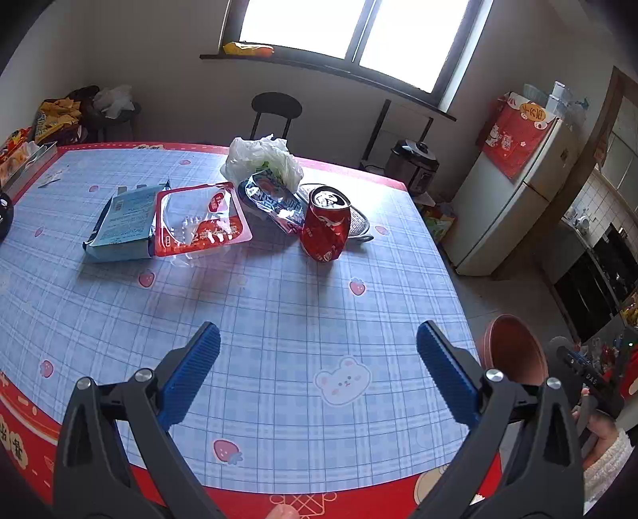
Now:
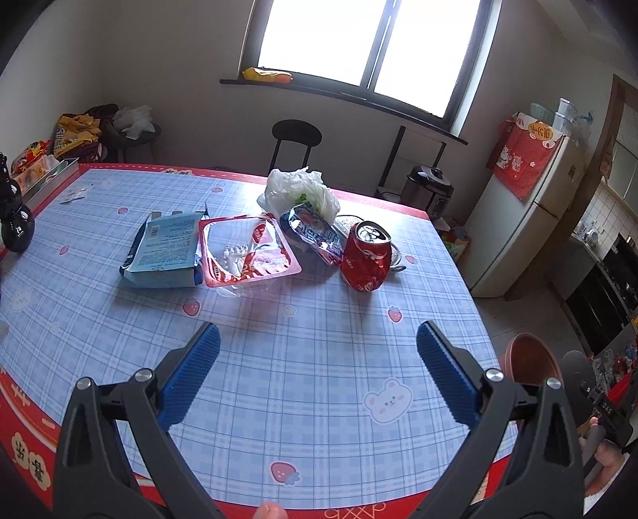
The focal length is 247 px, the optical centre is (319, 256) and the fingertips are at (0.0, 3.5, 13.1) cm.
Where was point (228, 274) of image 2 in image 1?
[178, 243]
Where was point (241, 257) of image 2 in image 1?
[197, 226]
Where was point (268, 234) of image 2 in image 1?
[224, 202]
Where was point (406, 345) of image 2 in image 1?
[368, 321]
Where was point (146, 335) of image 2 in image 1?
[104, 308]
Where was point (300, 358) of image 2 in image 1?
[248, 330]
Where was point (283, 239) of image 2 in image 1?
[238, 207]
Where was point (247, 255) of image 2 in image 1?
[200, 224]
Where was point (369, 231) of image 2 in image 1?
[326, 196]
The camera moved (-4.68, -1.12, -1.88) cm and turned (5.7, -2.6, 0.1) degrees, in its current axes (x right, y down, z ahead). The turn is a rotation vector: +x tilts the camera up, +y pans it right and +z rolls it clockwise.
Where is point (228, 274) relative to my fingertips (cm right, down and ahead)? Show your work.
Match in image 1: (178, 243)
Lens distortion: too large to triangulate
Depth by eye ≈ 29.2 cm
Right of the camera ≈ -11.4 cm
Down from the camera ≈ 2.2 cm
Offset = (right, down, depth) - fingertips = (-11.4, 2.2, 29.2) - (0.0, 3.5, 13.1) = (-11.4, -1.3, 16.1) cm
Between the fingers? no
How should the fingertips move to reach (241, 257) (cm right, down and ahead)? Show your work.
Match in image 1: (197, 226)
Lens distortion: too large to triangulate
Depth by eye ≈ 32.3 cm
Right of the camera ≈ -10.7 cm
Down from the camera ≈ 0.1 cm
Offset = (right, down, depth) - fingertips = (-10.7, 0.1, 32.3) - (0.0, 3.5, 13.1) = (-10.7, -3.4, 19.2) cm
Between the fingers? no
